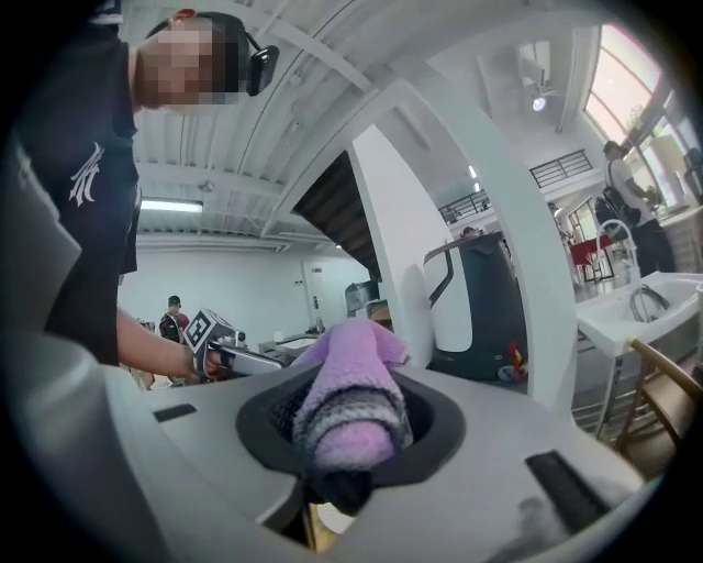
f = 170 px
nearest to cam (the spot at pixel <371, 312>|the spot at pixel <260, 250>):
The spot at pixel <371, 312>.
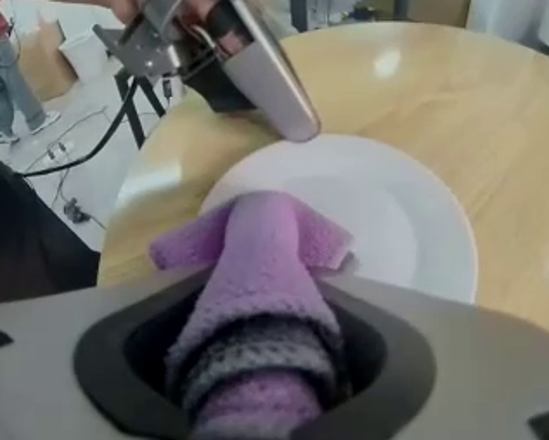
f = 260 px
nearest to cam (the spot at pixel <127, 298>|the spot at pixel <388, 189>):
The spot at pixel <127, 298>.
